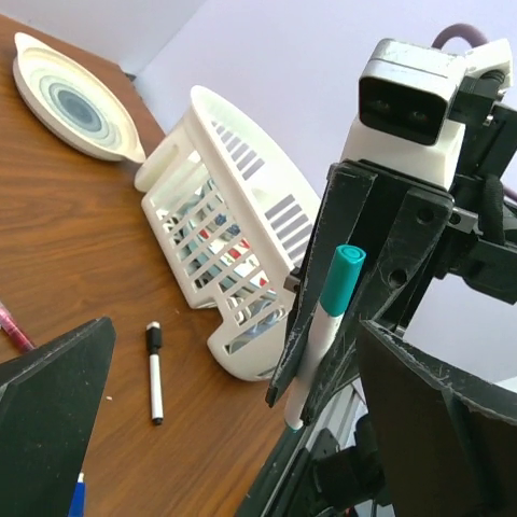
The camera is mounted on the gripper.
Width of the teal cap at column 349, row 257 please. Use mm. Number only.
=> 12
How far does the teal cap at column 349, row 257 sit from the white-barrelled marker pen at column 153, row 333? Use mm. Number only.
=> 323
What's the overall length of the teal cap at column 349, row 257? Use mm. Number only.
=> 31
the depth at the teal cap at column 349, row 257? Use mm. Number only.
=> 169
Estimate how far from the lens the white-barrelled marker pen at column 153, row 333 is. Use mm. Number only.
=> 446
